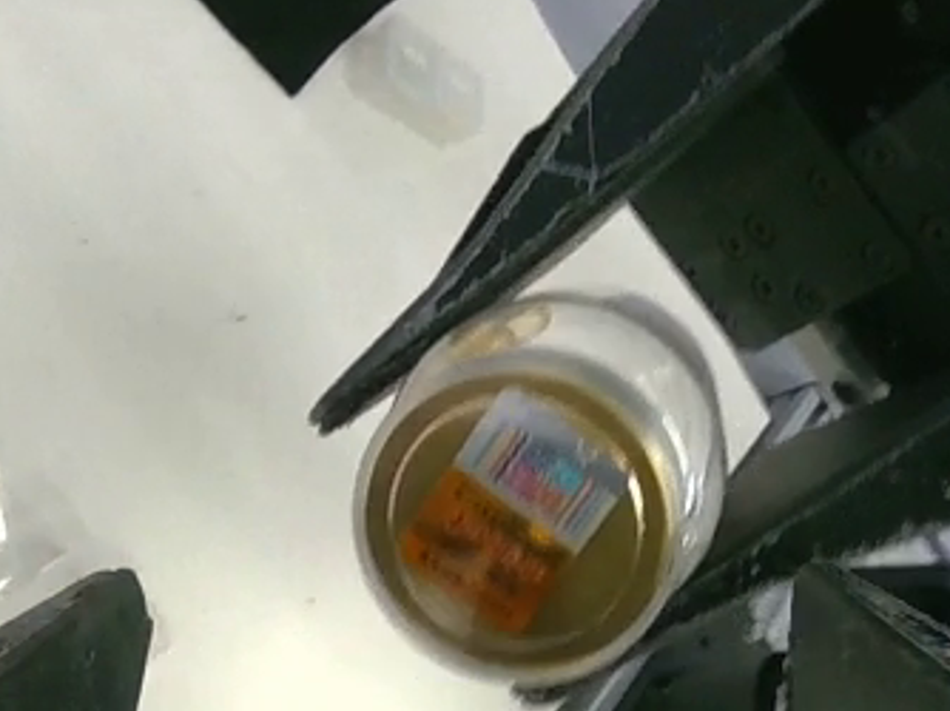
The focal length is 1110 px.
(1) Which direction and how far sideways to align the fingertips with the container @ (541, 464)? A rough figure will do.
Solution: right: 1 cm
